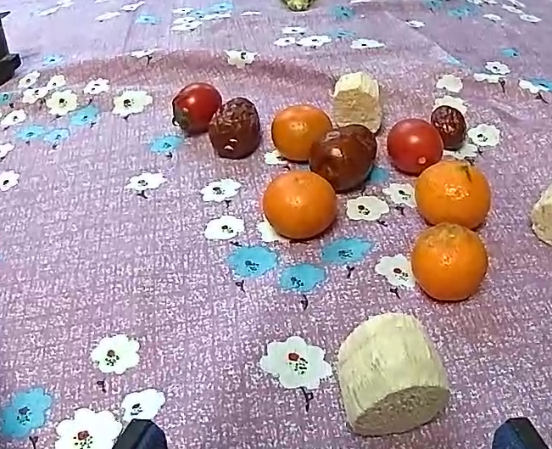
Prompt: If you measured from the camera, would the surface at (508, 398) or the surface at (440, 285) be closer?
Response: surface at (508, 398)

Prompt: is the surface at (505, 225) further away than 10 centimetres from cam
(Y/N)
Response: Y

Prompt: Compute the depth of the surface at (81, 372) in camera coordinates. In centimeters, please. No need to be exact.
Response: 19

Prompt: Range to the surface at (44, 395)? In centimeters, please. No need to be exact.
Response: 18

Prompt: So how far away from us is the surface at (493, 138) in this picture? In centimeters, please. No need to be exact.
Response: 30

